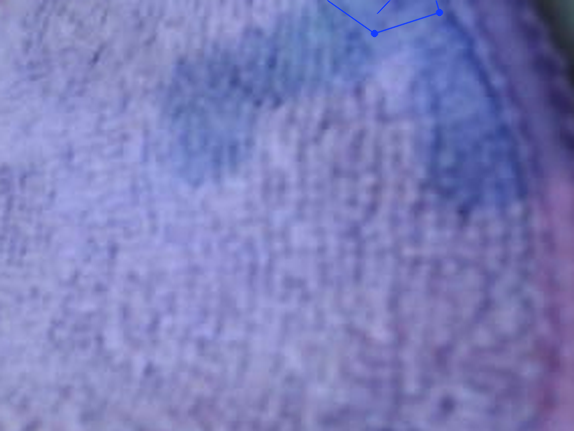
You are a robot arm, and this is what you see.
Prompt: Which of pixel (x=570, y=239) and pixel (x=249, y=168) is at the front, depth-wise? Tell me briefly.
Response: Closer: pixel (x=570, y=239)

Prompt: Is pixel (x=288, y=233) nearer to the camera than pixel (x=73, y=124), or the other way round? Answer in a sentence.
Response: It's pixel (x=288, y=233).

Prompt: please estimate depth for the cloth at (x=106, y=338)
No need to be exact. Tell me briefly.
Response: 0.10 metres from the camera.

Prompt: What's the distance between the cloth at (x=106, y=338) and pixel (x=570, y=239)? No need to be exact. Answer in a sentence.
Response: I'd say 0.05 metres.

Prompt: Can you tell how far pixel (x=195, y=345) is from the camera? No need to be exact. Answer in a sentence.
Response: Pixel (x=195, y=345) sits about 0.09 metres away.

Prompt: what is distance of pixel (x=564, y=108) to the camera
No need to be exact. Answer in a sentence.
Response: The depth is 0.08 metres.

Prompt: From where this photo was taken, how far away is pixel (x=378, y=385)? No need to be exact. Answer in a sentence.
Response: Its depth is about 0.08 metres.

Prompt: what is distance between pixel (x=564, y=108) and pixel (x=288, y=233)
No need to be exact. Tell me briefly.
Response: Estimated: 0.03 metres.

